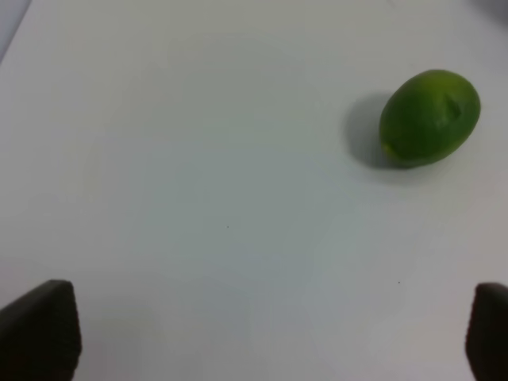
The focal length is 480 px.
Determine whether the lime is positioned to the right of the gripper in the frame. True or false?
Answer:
True
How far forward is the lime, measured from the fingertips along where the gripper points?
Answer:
24.9 centimeters more.
